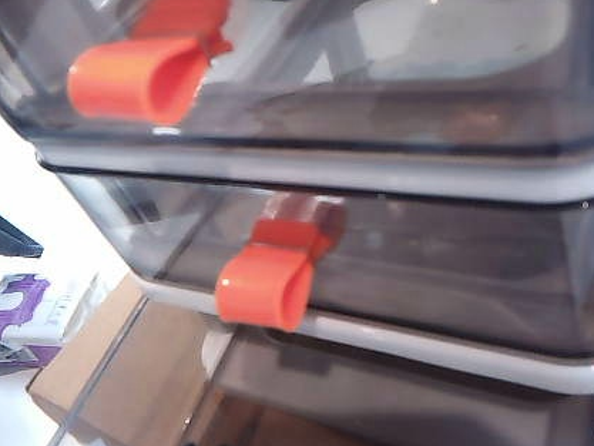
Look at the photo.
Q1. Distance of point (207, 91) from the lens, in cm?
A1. Close to 10.4 cm.

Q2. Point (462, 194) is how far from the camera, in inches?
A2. 3.9 in from the camera.

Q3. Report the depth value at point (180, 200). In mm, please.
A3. I'd say 130 mm.

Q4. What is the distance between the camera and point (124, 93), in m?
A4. Roughly 0.088 m from the viewpoint.

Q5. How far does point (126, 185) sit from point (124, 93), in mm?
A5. approx 48 mm

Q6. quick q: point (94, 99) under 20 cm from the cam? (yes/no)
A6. Yes.

